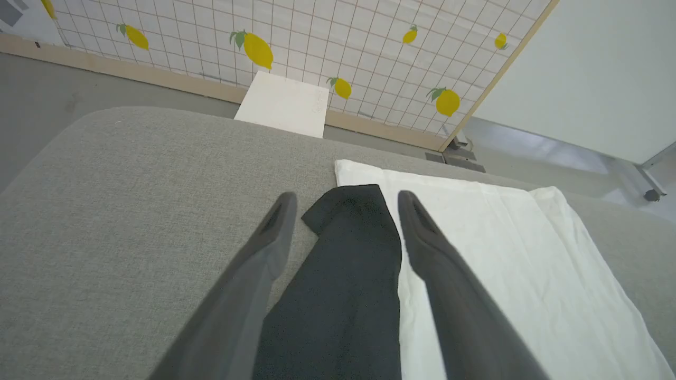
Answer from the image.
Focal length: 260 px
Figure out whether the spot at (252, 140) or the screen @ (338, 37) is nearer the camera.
the spot at (252, 140)
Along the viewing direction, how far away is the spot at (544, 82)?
94.1 centimetres
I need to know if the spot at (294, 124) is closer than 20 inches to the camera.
no
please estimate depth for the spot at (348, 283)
23.0 centimetres
